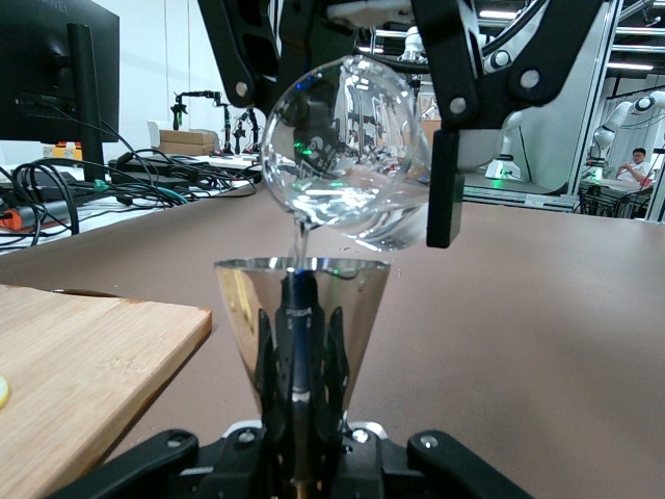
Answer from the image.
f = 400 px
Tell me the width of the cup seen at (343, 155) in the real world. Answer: Approx. 0.066 metres.
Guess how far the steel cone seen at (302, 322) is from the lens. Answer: Approx. 0.095 metres.
